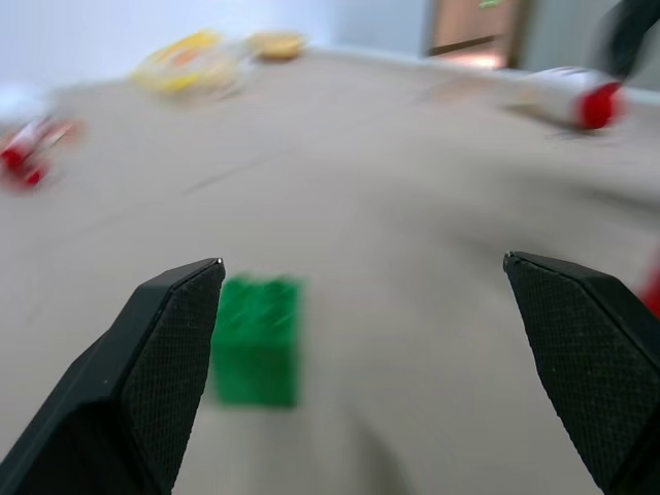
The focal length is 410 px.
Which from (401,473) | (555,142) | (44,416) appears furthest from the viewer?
(555,142)

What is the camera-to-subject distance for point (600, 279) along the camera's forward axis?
0.245 feet

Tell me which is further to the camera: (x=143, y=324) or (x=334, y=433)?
(x=334, y=433)

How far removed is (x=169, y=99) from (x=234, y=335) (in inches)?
17.94

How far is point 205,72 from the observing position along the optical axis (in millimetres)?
486

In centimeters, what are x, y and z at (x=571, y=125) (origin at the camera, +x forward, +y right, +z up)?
(42.7, 25.7, 13.0)

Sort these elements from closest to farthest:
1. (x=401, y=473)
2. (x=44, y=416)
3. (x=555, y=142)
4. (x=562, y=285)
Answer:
(x=44, y=416) → (x=562, y=285) → (x=401, y=473) → (x=555, y=142)

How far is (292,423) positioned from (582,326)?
0.105 metres

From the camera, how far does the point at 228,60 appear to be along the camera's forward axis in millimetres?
517

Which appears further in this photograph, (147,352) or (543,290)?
(543,290)

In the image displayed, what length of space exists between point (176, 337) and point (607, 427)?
0.243ft

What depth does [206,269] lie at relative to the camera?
92mm

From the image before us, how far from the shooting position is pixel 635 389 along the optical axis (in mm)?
60

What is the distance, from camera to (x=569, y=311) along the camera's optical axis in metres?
0.076

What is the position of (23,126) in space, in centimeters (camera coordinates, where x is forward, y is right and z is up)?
(36.6, -28.1, 11.1)

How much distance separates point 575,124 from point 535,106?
0.197ft

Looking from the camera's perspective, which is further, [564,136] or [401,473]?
[564,136]

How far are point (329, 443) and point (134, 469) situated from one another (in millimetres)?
89

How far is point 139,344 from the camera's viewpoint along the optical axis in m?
0.062

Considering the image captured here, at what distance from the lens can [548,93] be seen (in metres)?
0.425

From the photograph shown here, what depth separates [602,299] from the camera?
2.74 inches

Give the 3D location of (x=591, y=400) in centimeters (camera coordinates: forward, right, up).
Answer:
(6.9, 4.5, -2.7)

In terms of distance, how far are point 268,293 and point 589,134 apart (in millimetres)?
409
